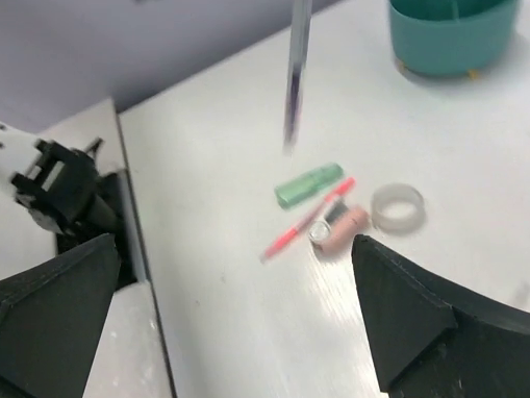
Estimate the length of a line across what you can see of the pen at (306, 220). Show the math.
Actual size ≈ 14.5 cm
Endpoints: (261, 260), (353, 179)
Apparent size = √((353 − 261)² + (260 − 179)²) = 123 px
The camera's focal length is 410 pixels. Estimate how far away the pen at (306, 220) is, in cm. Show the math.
Depth = focal length × actual size / apparent size = 410 × 14.5 / 123 = 48.3 cm
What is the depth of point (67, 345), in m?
0.11
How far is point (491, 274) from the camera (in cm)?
37.7
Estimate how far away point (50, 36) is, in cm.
64.1
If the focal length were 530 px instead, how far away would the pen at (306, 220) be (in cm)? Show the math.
Depth = focal length × actual size / apparent size = 530 × 14.5 / 123 = 62.5 cm
